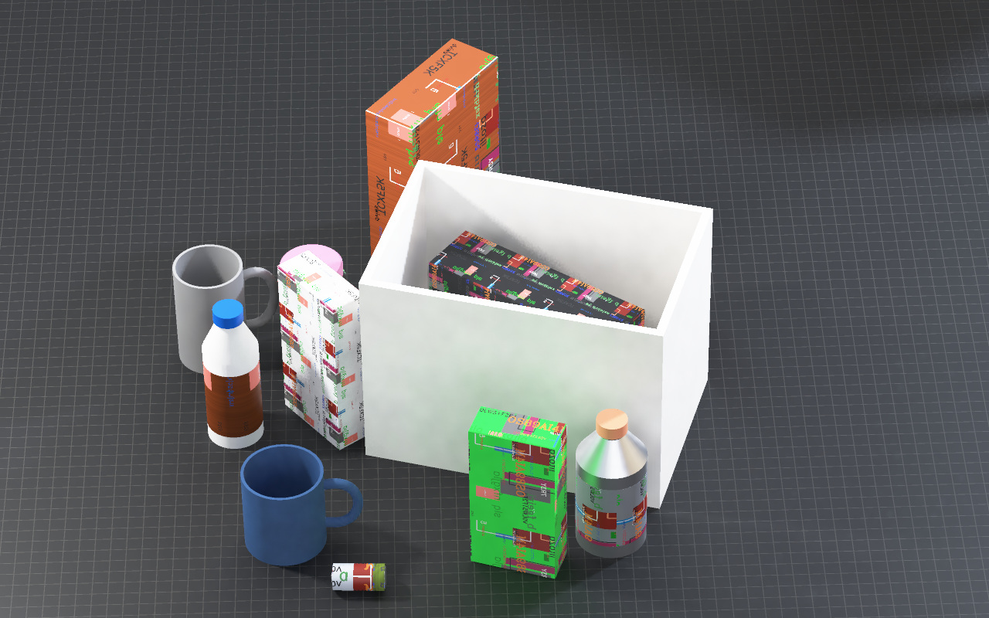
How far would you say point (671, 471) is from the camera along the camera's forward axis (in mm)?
3969

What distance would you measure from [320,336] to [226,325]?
9.2cm

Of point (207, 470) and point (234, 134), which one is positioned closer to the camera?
point (207, 470)

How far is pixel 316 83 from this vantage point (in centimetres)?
448.0

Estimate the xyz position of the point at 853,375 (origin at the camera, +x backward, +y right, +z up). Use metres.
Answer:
(-4.091, 0.363, -0.067)

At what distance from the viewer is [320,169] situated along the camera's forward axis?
14.306 ft

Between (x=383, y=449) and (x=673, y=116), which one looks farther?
(x=673, y=116)

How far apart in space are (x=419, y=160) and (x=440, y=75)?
0.14 m

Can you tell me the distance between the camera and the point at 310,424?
4.04 metres

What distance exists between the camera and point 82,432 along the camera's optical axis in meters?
4.04

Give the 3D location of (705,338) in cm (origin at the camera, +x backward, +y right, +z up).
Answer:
(-403.6, 21.1, -3.0)

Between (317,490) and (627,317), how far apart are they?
345 millimetres

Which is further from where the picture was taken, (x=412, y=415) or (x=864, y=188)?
(x=864, y=188)

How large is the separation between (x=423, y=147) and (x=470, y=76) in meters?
0.09

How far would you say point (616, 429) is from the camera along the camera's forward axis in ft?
12.49

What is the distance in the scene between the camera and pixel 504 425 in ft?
12.41

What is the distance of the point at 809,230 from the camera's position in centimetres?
427.1
